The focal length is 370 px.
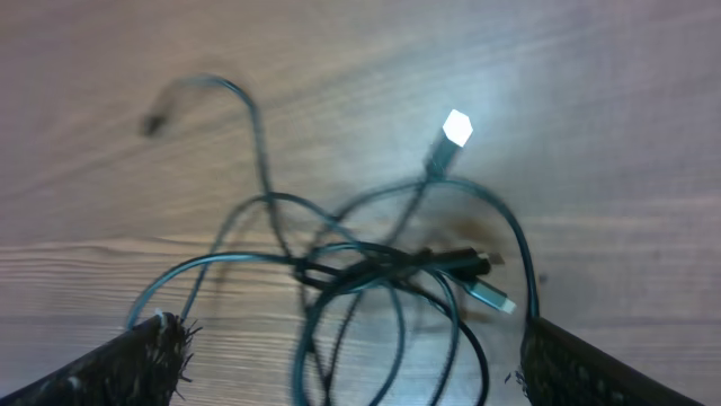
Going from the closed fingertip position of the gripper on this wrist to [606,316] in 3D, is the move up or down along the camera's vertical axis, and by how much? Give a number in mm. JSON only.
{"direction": "down", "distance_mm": 39}

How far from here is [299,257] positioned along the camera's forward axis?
0.939 ft

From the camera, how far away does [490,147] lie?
242 millimetres

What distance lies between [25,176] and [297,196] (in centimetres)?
29.2

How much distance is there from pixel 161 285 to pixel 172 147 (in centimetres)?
12.4

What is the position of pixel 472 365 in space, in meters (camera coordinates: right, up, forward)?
(0.082, -0.117, 0.259)

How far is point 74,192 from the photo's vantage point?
341mm

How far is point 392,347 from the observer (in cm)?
27.3

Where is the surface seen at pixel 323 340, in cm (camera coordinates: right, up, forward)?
(-2.6, -10.9, 28.7)

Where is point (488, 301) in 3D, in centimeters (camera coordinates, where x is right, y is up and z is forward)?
(8.6, -6.6, 24.0)

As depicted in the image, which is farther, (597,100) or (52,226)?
(52,226)

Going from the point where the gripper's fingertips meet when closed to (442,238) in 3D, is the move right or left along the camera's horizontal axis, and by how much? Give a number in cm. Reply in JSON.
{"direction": "right", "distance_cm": 6.0}

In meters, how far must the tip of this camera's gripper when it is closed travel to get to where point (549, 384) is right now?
0.046

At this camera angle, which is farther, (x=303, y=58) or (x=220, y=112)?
(x=220, y=112)

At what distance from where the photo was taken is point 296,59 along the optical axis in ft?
0.894

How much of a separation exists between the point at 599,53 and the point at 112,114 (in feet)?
1.247

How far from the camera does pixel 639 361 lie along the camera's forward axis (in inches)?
9.08

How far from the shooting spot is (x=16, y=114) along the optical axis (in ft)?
1.155

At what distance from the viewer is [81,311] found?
1.157 feet

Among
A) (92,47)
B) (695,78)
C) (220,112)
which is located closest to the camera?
(695,78)

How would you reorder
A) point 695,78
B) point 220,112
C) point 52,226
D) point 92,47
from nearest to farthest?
point 695,78
point 220,112
point 92,47
point 52,226

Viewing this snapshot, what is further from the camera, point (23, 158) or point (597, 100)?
point (23, 158)

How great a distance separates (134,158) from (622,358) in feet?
1.318

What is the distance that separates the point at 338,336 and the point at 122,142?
253mm

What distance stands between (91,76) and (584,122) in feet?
1.302

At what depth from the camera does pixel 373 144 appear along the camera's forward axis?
263 millimetres

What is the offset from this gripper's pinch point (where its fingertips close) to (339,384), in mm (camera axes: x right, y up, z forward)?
(-14, -109, 192)
